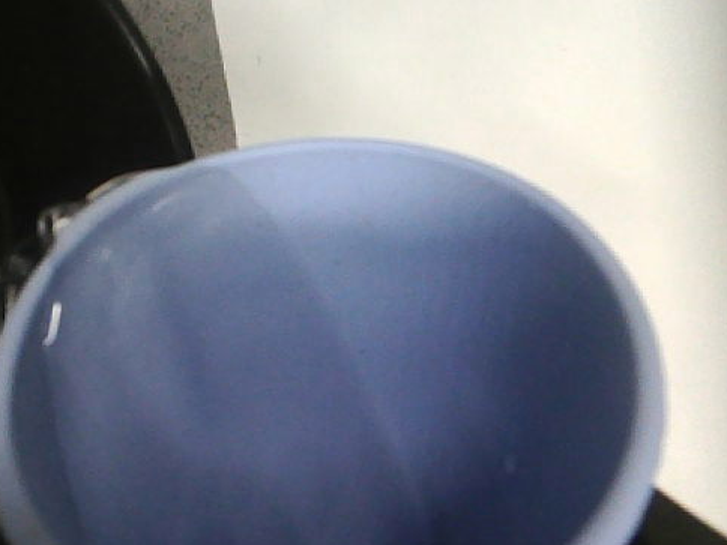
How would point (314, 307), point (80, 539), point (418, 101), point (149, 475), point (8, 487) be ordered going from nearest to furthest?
1. point (8, 487)
2. point (80, 539)
3. point (149, 475)
4. point (314, 307)
5. point (418, 101)

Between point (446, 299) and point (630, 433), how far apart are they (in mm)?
48

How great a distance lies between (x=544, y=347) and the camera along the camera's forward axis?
0.378 feet

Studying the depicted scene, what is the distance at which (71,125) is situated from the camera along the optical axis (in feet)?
0.693

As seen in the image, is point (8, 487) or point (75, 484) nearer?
point (8, 487)

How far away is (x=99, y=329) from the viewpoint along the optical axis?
10.9 centimetres

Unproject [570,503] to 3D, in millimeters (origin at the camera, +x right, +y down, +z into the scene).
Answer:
(28, 32, 102)

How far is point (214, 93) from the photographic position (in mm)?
410

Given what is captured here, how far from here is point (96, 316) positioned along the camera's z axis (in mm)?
108

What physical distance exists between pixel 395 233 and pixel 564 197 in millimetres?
216

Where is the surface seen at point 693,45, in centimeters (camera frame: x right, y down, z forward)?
(12.4, -8.5, 28.7)

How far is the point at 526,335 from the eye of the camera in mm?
119

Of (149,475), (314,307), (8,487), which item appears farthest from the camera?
(314,307)

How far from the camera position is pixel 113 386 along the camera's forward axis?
111 mm

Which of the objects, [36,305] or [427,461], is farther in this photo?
[427,461]

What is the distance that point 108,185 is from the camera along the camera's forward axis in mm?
215

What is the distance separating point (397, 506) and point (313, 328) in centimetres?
4.1

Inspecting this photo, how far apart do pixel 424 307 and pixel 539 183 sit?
214 millimetres

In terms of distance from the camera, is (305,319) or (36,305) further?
(305,319)

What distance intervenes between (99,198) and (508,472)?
0.079 metres

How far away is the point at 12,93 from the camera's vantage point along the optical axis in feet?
0.696

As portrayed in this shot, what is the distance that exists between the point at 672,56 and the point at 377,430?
21.9cm

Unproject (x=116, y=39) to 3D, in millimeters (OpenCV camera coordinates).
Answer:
(-65, -61, 193)
